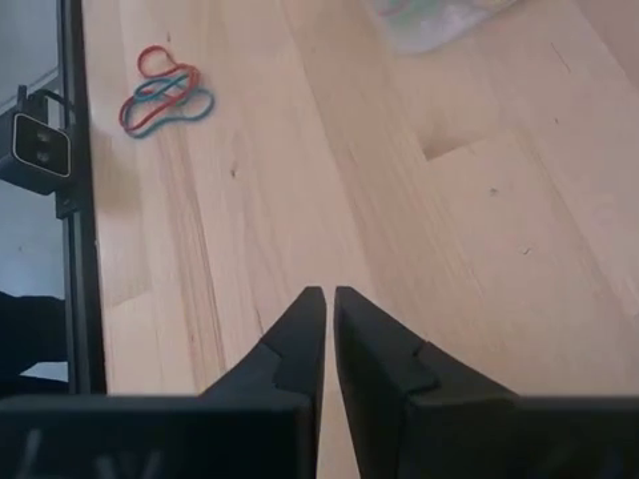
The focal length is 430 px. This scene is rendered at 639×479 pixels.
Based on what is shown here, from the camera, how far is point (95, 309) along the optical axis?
0.288 metres

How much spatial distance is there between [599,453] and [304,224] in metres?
0.211

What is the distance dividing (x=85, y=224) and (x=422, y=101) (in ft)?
0.821

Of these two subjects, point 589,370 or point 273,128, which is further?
point 273,128

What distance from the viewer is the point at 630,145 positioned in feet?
0.644

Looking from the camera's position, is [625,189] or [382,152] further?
[382,152]

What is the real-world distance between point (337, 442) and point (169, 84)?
10.60 inches

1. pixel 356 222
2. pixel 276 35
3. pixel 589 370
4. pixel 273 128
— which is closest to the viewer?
pixel 589 370

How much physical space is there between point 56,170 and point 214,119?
0.422ft

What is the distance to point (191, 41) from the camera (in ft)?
1.062

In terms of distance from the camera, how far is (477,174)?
0.712ft

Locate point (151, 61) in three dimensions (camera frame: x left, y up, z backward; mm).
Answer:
(135, 142, -336)

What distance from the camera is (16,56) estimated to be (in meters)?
2.012

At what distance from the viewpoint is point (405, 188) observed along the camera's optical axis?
0.750ft

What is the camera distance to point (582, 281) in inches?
7.42

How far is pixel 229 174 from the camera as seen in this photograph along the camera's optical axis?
27.5cm

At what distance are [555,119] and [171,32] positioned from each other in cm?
28.4

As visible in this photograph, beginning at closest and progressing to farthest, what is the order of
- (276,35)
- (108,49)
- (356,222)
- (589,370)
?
1. (589,370)
2. (356,222)
3. (276,35)
4. (108,49)

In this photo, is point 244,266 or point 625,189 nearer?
point 625,189

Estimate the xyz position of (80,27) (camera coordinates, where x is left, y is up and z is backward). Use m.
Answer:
(0.227, 0.202, -0.392)

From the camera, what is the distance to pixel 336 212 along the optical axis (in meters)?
0.239

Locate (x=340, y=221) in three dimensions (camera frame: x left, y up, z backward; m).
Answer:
(-0.011, 0.010, -0.237)

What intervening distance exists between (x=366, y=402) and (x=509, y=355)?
5.13 inches
